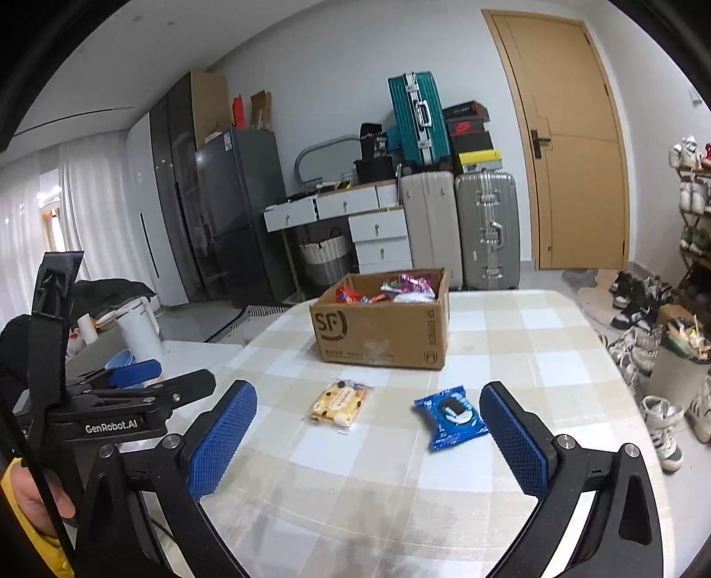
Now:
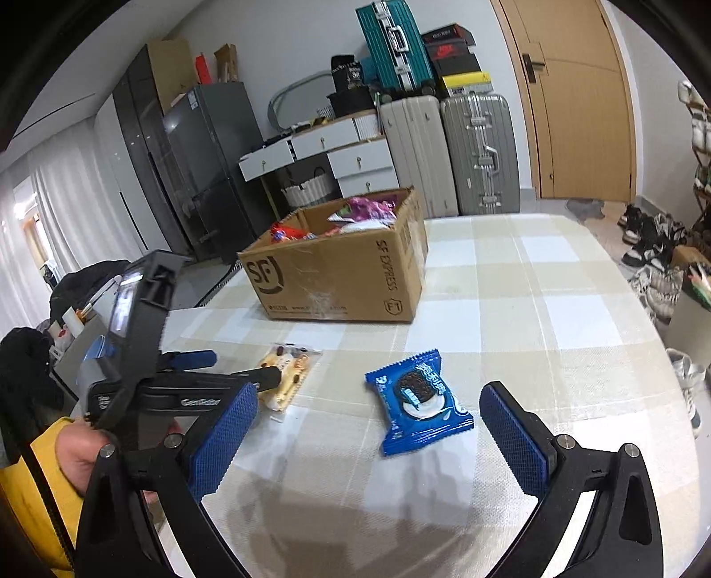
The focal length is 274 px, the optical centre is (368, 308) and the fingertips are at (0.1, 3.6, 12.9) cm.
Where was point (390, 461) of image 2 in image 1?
[436, 455]
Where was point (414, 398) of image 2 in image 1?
[452, 412]
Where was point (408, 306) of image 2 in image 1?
[441, 357]
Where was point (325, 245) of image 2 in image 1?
[387, 309]
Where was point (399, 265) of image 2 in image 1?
[439, 328]
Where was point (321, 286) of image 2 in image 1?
[377, 338]
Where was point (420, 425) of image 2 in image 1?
[457, 428]
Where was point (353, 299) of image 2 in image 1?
[400, 350]
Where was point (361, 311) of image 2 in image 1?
[405, 359]
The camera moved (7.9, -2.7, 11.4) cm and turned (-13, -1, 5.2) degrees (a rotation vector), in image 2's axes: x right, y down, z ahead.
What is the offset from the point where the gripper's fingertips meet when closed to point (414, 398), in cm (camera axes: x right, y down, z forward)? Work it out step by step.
In image 1: (452, 412)
Lens distortion: too large to triangulate
Estimated depth ≈ 21.1 cm
Right of the camera ≈ 3.7 cm
Down from the camera ≈ 7.2 cm
Offset = (right, down, depth) - fingertips = (3.7, 7.2, 21.1) - (0.1, 3.6, 12.9) = (3.6, 3.6, 8.2) cm
If I closed now, would that point be between the fingertips? no
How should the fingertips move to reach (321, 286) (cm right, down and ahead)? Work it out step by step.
In image 1: (377, 338)
Lens distortion: small
Without the rotation = (377, 338) rotated by (13, 1, -5.2) degrees = (382, 274)
Shift in x = 382 - 321 = 61 px
Pixels from centre = 382 - 368 = 14 px
Depth = (focal length × move right - pixels from centre × move ahead) / shift = (274 × 7.9 - 14 × 11.4) / 61 = (2164.6 - 159.6) / 61 = 2005 / 61 = 32.9 cm
Right of the camera = (x - centre x) × depth / focal length = (321 - 368) × 32.9 / 274 = -5.6 cm
Down from the camera = (y - centre y) × depth / focal length = (286 - 308) × 32.9 / 274 = -2.6 cm
Offset = (right, down, depth) - fingertips = (-5.6, -2.6, 32.9) - (0.1, 3.6, 12.9) = (-5.7, -6.2, 20.0) cm
If I closed now, would that point be between the fingertips? no
